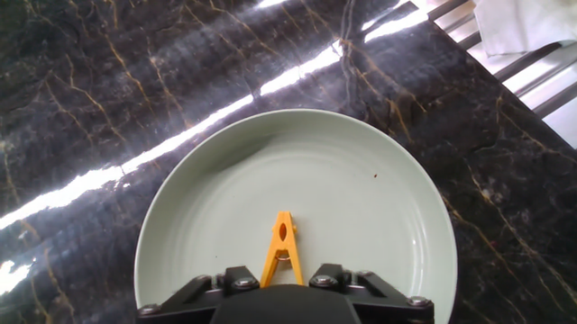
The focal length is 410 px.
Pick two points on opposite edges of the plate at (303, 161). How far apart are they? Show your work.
Physical span ≈ 19.1 cm
Opposite edges: (152, 204), (449, 220)
Span in the image = √((449 − 152)² + (220 − 204)²) = 297 px
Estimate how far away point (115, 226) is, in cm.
30.6
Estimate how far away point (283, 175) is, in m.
0.299
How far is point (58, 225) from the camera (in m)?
0.313
